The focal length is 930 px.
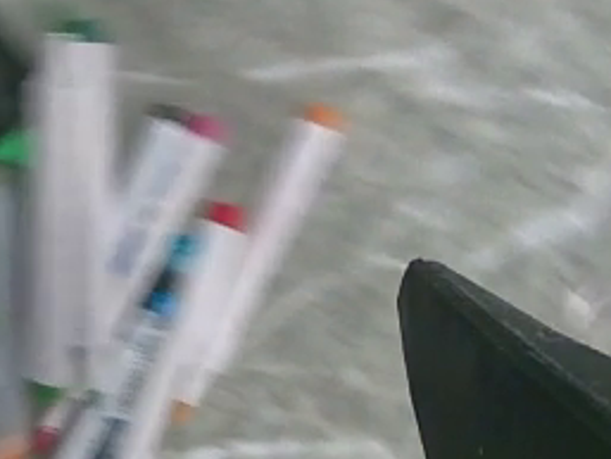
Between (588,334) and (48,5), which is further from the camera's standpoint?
(588,334)

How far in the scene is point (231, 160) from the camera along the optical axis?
29.9 centimetres

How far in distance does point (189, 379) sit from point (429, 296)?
0.577 feet

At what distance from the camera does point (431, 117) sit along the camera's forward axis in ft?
1.133

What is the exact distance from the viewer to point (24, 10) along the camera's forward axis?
0.814ft

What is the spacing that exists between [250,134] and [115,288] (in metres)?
0.069

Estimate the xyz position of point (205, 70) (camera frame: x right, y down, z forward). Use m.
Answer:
(-0.031, -0.050, 0.286)

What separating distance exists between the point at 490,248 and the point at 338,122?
0.310 ft

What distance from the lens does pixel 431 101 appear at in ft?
1.127

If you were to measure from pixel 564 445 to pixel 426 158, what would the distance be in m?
0.260

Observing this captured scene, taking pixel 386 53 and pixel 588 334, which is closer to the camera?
pixel 386 53

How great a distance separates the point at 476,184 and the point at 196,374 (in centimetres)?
13.5

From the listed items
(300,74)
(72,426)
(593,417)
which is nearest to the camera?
(593,417)

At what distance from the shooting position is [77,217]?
0.254 m

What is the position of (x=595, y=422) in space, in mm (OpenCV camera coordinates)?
(26, 17, 89)

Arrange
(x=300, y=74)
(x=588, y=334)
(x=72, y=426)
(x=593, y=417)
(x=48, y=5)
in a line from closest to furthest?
(x=593, y=417) → (x=48, y=5) → (x=72, y=426) → (x=300, y=74) → (x=588, y=334)

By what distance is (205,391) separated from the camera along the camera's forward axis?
0.313m

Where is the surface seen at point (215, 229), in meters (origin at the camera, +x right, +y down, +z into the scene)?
(-0.029, 0.000, 0.291)

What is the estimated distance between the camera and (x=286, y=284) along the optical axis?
322mm

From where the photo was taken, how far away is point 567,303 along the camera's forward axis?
0.412 meters

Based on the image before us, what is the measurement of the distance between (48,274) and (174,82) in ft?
0.235

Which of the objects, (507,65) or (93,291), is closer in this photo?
(93,291)

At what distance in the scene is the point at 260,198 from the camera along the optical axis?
0.307 m
